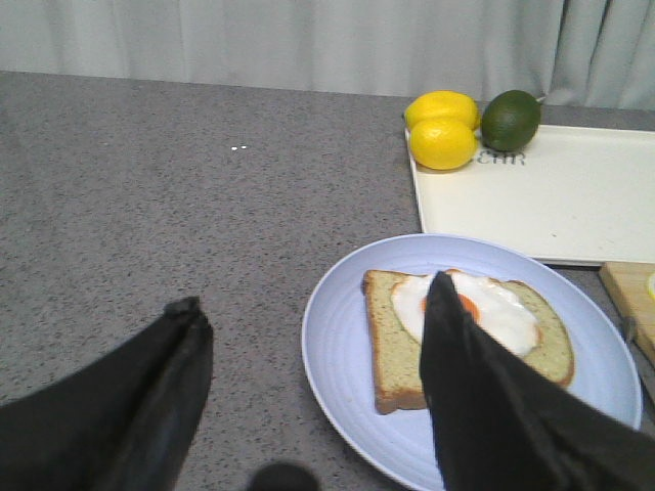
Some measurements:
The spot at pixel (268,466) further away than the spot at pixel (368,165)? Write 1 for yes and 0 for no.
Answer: 0
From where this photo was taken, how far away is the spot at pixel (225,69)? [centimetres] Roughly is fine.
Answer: It's 72 cm away.
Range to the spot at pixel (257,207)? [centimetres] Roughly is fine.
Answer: Around 51 cm.
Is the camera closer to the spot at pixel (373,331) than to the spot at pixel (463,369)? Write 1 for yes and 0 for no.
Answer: 0
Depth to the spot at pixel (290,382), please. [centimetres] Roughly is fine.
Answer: The depth is 35 cm.
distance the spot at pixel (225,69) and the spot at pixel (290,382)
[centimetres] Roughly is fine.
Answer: About 51 cm apart.
